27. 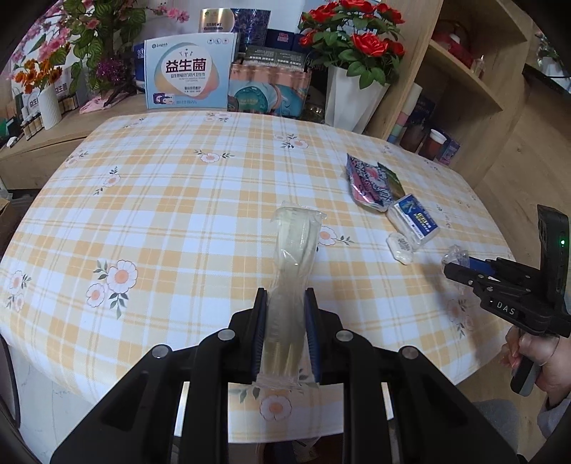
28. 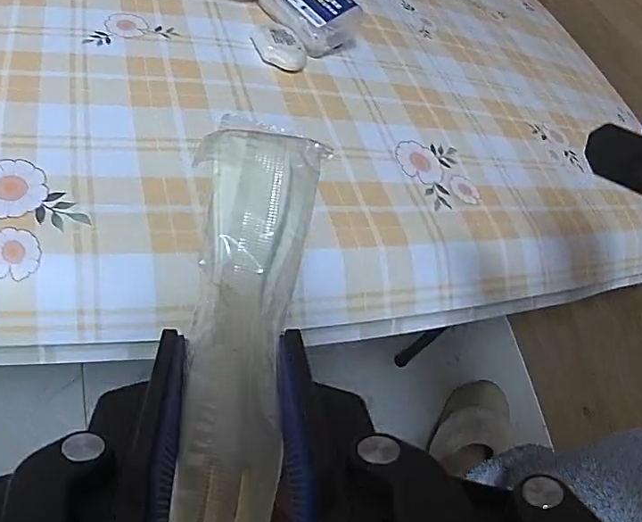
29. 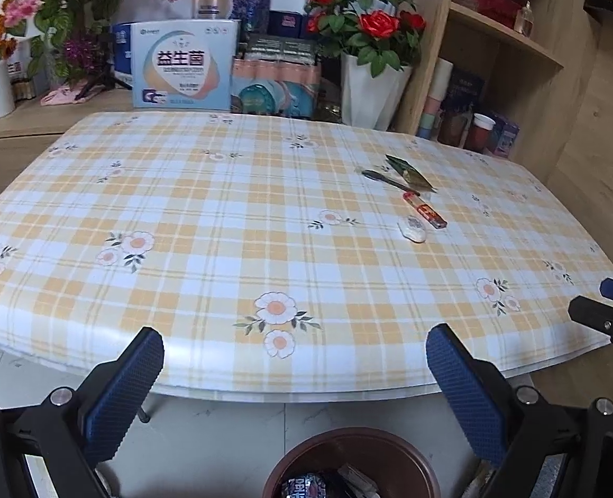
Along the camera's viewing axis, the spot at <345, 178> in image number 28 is 34.3 cm out.
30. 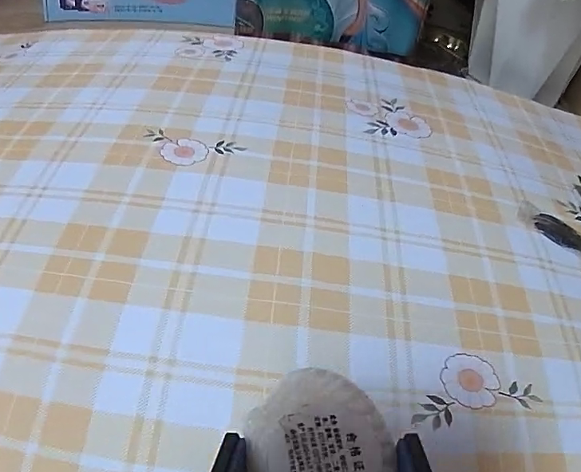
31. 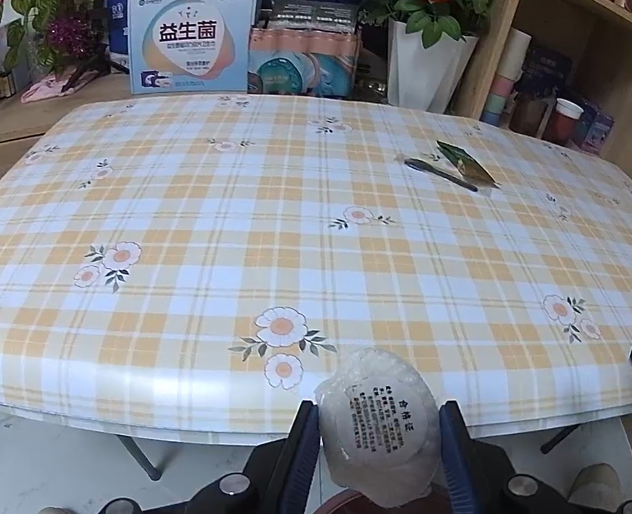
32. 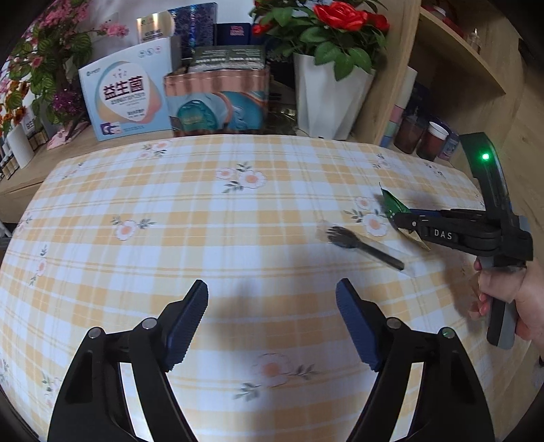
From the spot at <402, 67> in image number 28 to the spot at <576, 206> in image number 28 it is 19.7 cm.
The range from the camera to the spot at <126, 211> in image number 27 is 23.1 cm.
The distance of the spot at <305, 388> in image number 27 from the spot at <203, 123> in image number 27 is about 48.5 cm.
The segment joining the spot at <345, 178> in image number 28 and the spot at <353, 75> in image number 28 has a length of 11.6 cm.
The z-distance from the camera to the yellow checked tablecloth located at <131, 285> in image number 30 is 22.7 cm.
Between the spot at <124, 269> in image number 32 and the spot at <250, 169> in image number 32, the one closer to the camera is the spot at <124, 269> in image number 32.
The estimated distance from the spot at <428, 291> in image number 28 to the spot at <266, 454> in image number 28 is 23.2 cm.
